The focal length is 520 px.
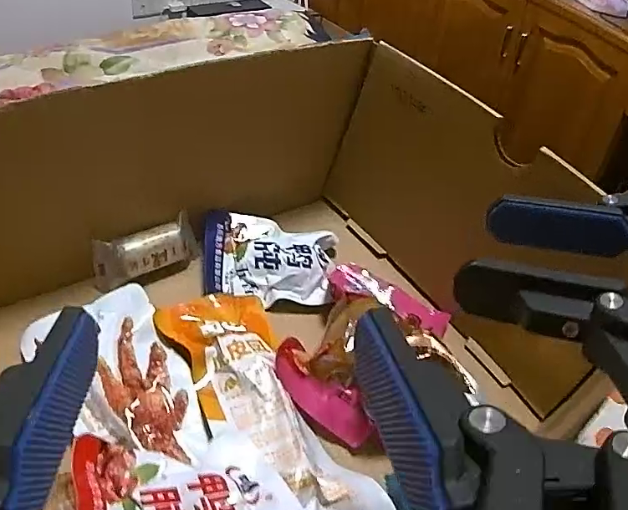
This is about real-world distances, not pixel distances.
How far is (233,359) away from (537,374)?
17.2 centimetres

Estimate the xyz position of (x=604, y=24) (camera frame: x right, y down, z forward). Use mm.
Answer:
(793, -558, 1099)

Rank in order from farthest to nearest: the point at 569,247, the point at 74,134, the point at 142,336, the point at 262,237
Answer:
the point at 262,237
the point at 142,336
the point at 74,134
the point at 569,247

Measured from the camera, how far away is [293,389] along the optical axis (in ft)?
0.829

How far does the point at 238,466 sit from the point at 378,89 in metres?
0.238

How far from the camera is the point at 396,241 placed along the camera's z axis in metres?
0.338

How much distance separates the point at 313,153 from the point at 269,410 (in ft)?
0.593

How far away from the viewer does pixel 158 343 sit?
0.253m

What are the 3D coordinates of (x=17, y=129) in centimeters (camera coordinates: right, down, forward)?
(-13.8, -5.7, 20.7)

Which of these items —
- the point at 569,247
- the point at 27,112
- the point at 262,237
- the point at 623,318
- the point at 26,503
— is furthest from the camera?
the point at 262,237

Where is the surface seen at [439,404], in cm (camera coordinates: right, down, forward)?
(2.3, 2.7, 9.0)

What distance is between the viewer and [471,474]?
77 mm

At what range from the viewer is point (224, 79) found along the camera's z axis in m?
0.263

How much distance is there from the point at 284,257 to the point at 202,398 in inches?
4.10

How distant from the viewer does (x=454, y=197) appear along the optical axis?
0.973 feet

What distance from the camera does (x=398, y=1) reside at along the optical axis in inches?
65.48

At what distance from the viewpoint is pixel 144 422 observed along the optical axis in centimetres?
22.0

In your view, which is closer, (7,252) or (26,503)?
(26,503)

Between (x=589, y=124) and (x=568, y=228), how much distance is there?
129.7 cm

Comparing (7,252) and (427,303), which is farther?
(427,303)

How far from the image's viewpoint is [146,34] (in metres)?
1.163

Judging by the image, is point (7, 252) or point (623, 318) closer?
point (623, 318)

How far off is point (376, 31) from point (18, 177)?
1832mm
